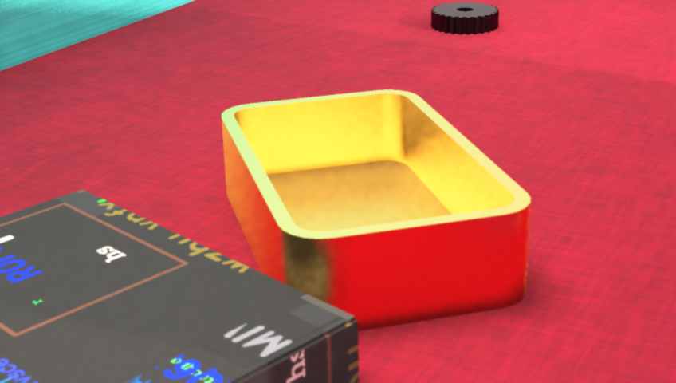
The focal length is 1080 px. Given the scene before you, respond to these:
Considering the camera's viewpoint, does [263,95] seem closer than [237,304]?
No

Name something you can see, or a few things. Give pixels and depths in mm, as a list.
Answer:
- gear (465, 17): 603 mm

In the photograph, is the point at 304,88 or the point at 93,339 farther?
the point at 304,88

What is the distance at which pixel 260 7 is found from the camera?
67.7cm

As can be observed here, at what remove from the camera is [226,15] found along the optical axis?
2.164 ft

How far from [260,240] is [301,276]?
0.04 meters

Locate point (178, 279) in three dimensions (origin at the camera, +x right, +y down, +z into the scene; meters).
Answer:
(-0.044, 0.024, 0.298)

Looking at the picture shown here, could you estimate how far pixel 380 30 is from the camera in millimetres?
618

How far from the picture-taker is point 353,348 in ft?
0.91

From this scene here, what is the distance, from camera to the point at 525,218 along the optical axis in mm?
311

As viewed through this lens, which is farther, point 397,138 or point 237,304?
point 397,138

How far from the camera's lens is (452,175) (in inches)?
14.47

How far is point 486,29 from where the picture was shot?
1.995 ft

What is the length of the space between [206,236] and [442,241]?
3.87 inches

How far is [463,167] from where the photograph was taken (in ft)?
1.17

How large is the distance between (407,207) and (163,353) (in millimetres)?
139

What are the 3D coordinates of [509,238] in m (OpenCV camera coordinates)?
(0.049, 0.013, 0.309)

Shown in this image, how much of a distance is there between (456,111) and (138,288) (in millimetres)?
227
